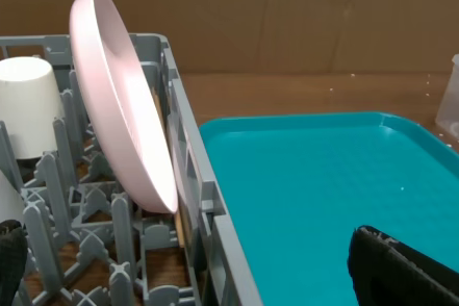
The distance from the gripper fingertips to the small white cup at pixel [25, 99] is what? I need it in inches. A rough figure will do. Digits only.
11
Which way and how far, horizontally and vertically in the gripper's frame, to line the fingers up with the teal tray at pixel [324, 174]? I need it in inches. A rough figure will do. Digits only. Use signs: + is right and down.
(6, 6)
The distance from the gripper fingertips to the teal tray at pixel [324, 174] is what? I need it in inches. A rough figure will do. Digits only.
13
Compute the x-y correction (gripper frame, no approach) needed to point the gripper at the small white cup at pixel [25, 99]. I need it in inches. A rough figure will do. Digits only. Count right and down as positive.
(-6, 2)
